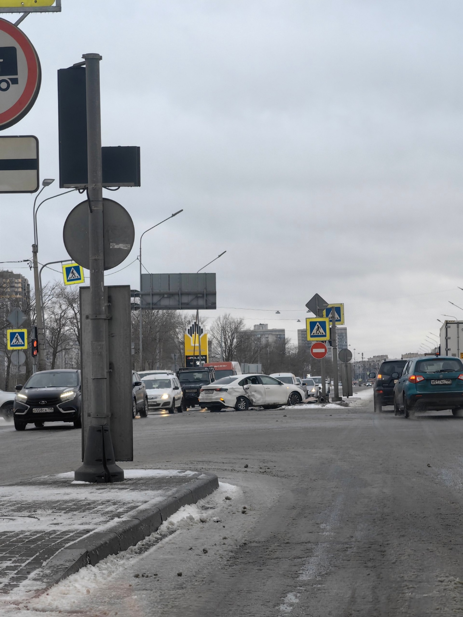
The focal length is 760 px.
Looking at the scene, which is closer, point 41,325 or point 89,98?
point 89,98

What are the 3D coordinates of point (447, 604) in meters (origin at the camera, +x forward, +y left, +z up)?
(4.08, -1.16, -1.59)

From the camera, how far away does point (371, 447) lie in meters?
12.9

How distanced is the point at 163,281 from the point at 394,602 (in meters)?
50.6

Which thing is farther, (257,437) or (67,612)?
(257,437)

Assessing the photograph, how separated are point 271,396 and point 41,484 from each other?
23.6 m

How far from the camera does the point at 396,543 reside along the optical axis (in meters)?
5.55

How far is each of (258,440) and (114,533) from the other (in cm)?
991

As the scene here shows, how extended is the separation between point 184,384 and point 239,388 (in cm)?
930

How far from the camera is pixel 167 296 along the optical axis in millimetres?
54406

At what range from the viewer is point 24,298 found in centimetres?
7462

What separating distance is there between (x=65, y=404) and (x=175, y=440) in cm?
607

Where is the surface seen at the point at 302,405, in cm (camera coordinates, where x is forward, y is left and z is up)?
(3064, -288, -390)

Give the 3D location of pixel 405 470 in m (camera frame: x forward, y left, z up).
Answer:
(9.76, -2.23, -2.08)

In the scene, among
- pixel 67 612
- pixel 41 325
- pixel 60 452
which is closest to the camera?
pixel 67 612

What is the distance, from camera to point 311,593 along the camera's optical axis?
4.35 m

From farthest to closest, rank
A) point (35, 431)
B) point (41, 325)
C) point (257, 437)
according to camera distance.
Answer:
point (41, 325) → point (35, 431) → point (257, 437)

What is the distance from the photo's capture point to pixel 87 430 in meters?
8.05

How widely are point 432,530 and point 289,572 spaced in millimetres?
1646

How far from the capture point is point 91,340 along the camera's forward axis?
8094 millimetres

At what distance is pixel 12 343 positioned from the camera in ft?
103

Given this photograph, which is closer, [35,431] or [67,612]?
[67,612]

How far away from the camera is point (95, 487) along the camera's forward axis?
24.7 ft
